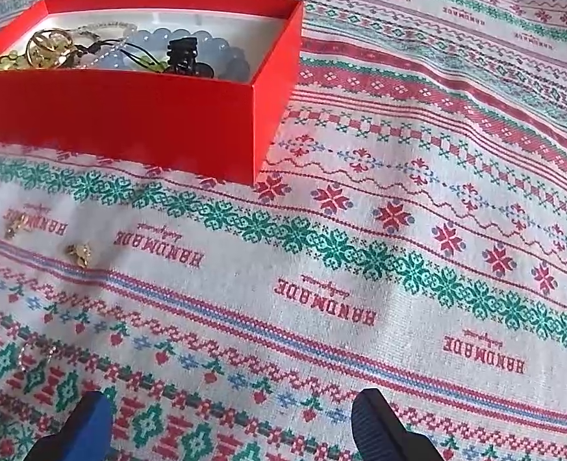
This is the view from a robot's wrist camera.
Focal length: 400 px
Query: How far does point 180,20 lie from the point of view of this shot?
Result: Approx. 20.0 cm.
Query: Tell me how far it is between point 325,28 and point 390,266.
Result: Approx. 17.8 cm.
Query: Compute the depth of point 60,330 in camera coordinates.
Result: Approx. 13.6 cm.
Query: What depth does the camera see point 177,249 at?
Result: Approx. 15.7 cm.
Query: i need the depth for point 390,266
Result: Approx. 15.8 cm.
